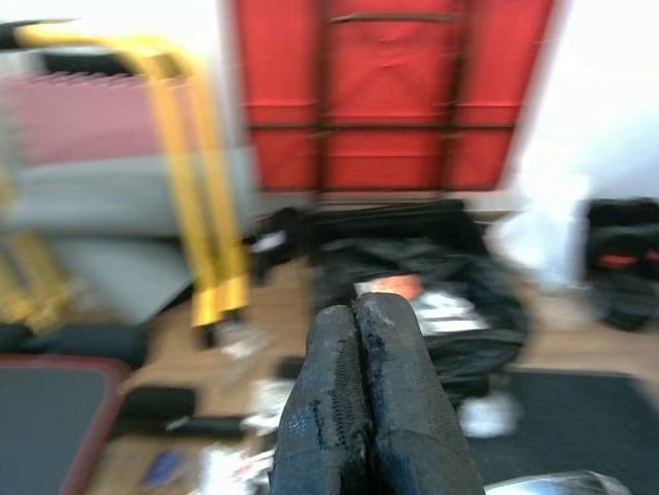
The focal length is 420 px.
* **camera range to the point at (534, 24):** 1.082 m
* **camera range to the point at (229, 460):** 0.849 m
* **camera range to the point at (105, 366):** 0.522 m
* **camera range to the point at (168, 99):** 0.894 m
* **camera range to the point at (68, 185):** 1.007 m
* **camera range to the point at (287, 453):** 0.062 m
